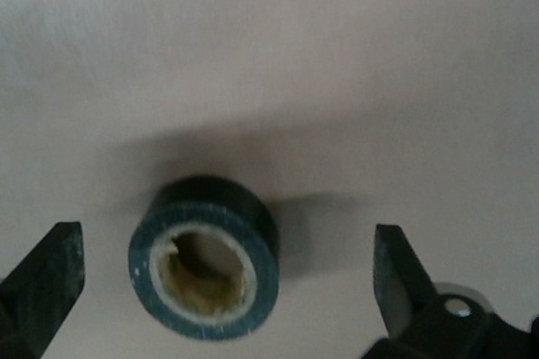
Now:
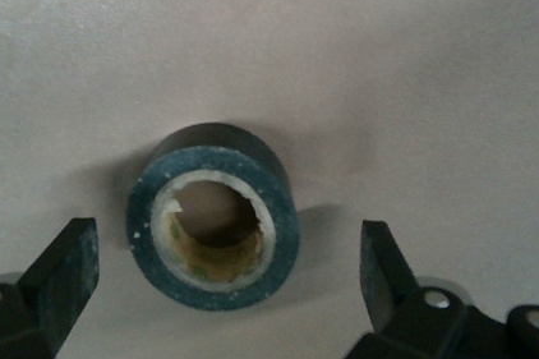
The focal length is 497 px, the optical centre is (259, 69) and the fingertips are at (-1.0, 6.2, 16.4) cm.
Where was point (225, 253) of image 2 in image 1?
[217, 286]
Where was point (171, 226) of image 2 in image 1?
[168, 264]
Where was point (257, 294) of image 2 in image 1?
[240, 330]
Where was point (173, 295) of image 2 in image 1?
[167, 324]
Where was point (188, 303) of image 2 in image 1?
[180, 331]
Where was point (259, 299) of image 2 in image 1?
[242, 333]
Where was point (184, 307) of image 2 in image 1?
[177, 333]
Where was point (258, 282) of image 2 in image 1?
[241, 320]
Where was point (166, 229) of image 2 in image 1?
[163, 267]
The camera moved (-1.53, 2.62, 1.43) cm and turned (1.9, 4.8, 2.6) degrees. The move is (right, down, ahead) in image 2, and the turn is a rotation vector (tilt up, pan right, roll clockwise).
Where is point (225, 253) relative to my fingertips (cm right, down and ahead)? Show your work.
In image 1: (217, 286)
Lens distortion: small
Without the rotation = (217, 286) rotated by (-1.9, -4.8, -2.6) degrees = (184, 311)
Shift in y = 311 - 253 = 58 px
Pixels from centre = 311 - 69 = 242 px
Depth = (focal length * move down - pixels from centre * move ahead) / shift = (497 * 2.62 - 242 * 1.43) / 58 = (1302.14 - 346.06) / 58 = 956.08 / 58 = 16.5 cm
Right of the camera = (x - centre x) * depth / focal length = (225 - 259) * 16.5 / 497 = -1.1 cm
Down from the camera = (y - centre y) * depth / focal length = (253 - 69) * 16.5 / 497 = 6.1 cm
From the fingertips = (right, down, depth) - fingertips = (-1.1, 6.1, 16.5) - (-1.0, 6.2, 16.4) = (-0.1, -0.1, 0.1) cm
Is that point where the fingertips would close? yes
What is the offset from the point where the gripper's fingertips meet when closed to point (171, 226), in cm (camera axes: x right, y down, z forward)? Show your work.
In image 1: (168, 264)
Lens distortion: small
Without the rotation = (168, 264) rotated by (-1.9, -4.8, -2.6) degrees = (132, 292)
Shift in y = 292 - 226 = 66 px
Pixels from centre = 292 - 69 = 223 px
Depth = (focal length * move down - pixels from centre * move ahead) / shift = (497 * 2.62 - 223 * 1.43) / 66 = (1302.14 - 318.89) / 66 = 983.25 / 66 = 14.9 cm
Right of the camera = (x - centre x) * depth / focal length = (171 - 259) * 14.9 / 497 = -2.6 cm
Down from the camera = (y - centre y) * depth / focal length = (226 - 69) * 14.9 / 497 = 4.7 cm
From the fingertips = (right, down, depth) - fingertips = (-2.6, 4.7, 14.9) - (-1.0, 6.2, 16.4) = (-1.6, -1.5, -1.5) cm
Is that point where the fingertips would close? maybe
